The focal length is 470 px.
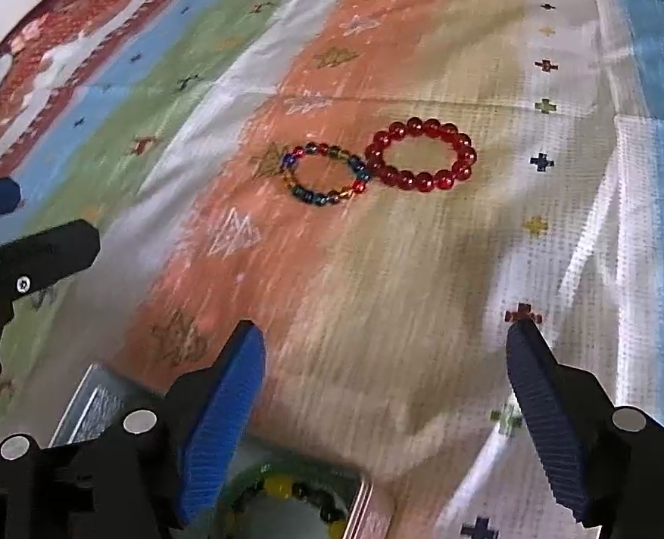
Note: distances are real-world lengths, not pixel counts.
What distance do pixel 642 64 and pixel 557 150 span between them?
15.0 centimetres

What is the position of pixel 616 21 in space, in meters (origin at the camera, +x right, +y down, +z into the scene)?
(0.277, -0.242, 0.348)

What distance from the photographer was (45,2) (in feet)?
2.383

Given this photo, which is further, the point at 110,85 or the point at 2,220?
the point at 110,85

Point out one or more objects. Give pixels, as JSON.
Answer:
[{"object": "green bangle", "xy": [274, 527]}, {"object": "red bead bracelet", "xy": [422, 156]}, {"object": "multicoloured bead bracelet", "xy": [324, 175]}]

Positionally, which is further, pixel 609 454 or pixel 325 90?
pixel 325 90

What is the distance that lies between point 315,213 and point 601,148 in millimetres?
202

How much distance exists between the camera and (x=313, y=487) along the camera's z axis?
0.675 ft

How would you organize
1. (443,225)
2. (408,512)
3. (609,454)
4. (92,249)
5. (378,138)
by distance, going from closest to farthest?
(609,454), (92,249), (408,512), (443,225), (378,138)

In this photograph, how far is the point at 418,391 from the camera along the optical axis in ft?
0.739

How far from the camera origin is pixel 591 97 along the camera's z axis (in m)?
0.300

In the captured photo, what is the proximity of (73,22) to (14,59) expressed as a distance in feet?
0.420

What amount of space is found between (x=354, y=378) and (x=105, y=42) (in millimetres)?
601

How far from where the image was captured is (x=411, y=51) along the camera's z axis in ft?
1.243

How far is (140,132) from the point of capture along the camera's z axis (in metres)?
0.401

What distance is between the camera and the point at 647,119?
0.900ft

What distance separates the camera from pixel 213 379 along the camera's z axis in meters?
0.098

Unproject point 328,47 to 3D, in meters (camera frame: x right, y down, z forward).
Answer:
(-0.007, -0.212, 0.412)
